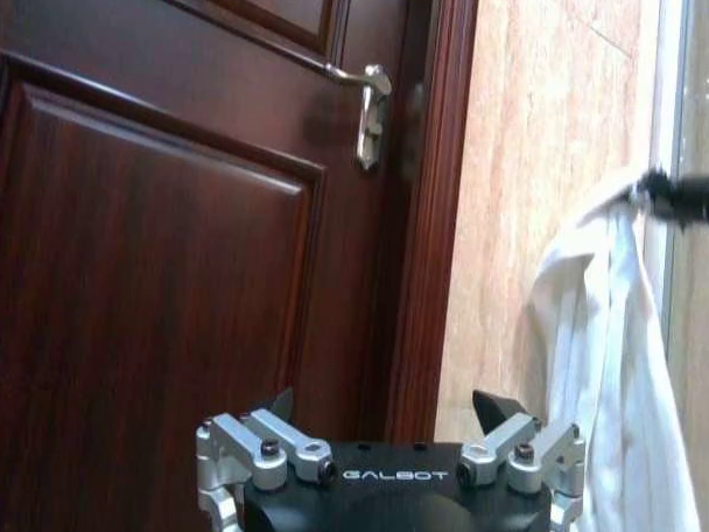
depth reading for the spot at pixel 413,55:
26.9 in.
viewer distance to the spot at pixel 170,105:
23.2 in.
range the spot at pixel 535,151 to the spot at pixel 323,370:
19.5 in.
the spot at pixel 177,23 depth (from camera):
23.6 in.
